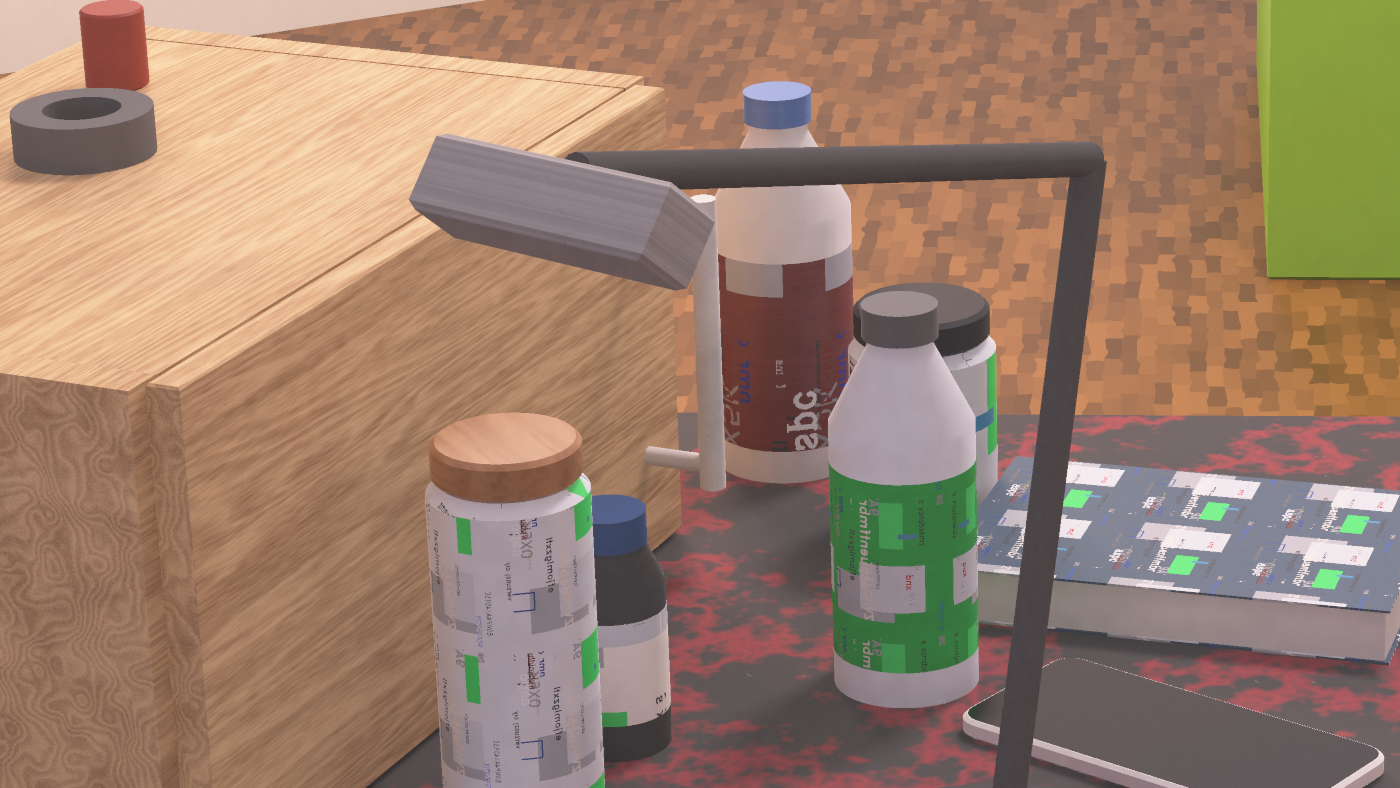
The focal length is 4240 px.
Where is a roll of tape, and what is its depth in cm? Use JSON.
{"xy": [83, 131], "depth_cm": 167.8}
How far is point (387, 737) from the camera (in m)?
1.619
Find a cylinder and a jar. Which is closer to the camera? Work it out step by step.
Cylinder: at (114, 45), depth ≈ 178.2 cm
Jar: at (514, 604), depth ≈ 151.9 cm
Compare the depths: 151.9 < 178.2
Closer: jar
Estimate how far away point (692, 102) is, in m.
4.671
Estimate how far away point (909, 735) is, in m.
1.641
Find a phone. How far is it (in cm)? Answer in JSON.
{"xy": [1172, 736], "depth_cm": 161.3}
